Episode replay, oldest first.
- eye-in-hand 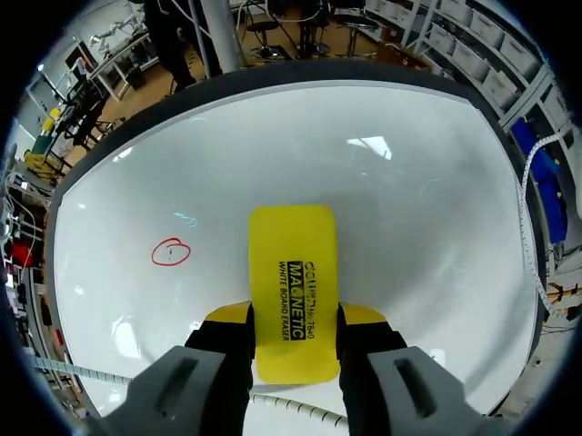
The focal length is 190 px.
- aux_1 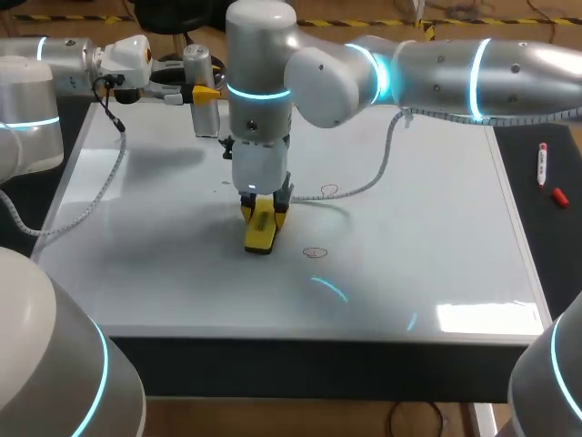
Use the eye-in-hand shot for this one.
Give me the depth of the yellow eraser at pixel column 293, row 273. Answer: ~3.6 inches
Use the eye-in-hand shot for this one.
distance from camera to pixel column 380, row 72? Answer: ~7.6 inches
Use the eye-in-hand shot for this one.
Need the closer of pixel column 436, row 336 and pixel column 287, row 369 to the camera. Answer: pixel column 287, row 369
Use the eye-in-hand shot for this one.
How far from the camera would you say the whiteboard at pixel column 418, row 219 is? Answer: ~5.3 inches
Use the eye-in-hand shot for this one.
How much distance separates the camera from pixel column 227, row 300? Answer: ~4.8 inches
